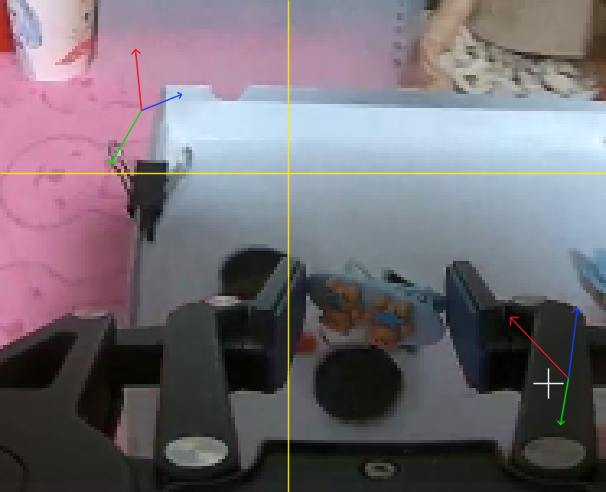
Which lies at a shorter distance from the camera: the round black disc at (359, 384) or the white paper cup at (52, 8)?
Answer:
the round black disc
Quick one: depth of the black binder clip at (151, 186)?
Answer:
253 millimetres
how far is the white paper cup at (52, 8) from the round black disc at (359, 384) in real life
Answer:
288 millimetres
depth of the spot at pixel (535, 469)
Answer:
60 millimetres
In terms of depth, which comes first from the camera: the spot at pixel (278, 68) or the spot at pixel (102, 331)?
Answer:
the spot at pixel (102, 331)
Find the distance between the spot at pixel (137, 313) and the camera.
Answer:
221 millimetres
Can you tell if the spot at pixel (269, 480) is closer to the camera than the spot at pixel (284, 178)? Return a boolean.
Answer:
true
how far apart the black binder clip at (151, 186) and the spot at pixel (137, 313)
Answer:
59 millimetres
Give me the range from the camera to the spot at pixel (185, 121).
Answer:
327 millimetres
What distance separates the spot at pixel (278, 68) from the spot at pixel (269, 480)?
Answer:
357 millimetres
